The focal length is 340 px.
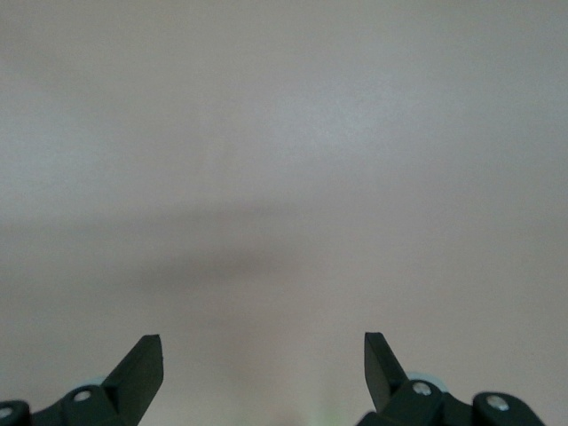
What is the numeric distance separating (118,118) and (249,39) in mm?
270

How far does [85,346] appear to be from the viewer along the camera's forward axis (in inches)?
26.68

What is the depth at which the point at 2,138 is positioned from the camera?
24.28 inches

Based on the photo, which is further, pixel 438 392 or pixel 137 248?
pixel 137 248

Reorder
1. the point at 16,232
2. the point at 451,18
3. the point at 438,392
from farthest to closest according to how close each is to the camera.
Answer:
1. the point at 16,232
2. the point at 451,18
3. the point at 438,392

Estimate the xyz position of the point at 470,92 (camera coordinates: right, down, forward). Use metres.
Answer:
(0.319, -0.210, 0.589)

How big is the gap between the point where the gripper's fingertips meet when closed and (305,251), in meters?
0.485

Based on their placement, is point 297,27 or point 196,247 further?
point 196,247

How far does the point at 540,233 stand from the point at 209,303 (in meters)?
0.634

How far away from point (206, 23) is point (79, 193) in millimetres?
382

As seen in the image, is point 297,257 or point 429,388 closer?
point 429,388

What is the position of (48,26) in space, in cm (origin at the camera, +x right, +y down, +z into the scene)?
(-40.8, -32.3, 58.4)

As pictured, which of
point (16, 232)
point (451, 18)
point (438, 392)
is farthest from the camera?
point (16, 232)

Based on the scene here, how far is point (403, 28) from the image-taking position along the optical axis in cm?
57.3

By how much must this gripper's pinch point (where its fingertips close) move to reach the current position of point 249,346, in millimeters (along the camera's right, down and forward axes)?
(-61, 201, 511)

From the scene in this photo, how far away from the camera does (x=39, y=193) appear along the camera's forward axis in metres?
0.632

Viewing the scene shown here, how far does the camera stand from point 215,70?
0.590 m

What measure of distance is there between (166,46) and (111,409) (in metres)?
0.616

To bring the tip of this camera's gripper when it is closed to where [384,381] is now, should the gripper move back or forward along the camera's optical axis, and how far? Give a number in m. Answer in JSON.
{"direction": "back", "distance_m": 0.047}

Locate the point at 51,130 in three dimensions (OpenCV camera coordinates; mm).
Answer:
(-424, -151, 613)

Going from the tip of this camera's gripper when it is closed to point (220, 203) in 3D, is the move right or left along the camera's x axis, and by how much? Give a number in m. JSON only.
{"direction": "left", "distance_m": 0.111}

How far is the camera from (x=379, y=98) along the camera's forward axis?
0.596 m

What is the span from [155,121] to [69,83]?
16.4 cm

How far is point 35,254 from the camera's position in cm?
65.0

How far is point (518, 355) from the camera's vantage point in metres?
0.671

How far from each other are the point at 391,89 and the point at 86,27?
535 mm

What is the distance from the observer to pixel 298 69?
0.589 metres
